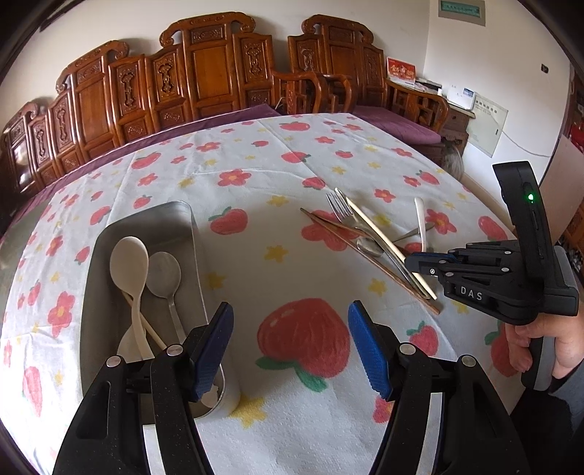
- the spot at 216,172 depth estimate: 36 cm
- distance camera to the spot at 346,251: 25 cm
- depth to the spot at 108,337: 15 cm
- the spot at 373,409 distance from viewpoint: 14 cm
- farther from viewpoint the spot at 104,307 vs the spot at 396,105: The spot at 396,105
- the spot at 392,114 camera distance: 107 cm
